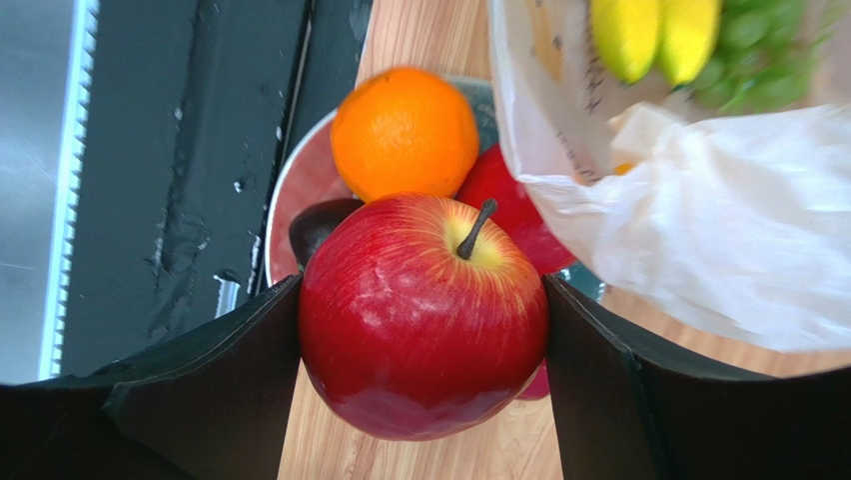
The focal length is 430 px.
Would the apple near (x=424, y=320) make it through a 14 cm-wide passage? Yes.
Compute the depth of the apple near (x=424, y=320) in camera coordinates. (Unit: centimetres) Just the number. 10.8
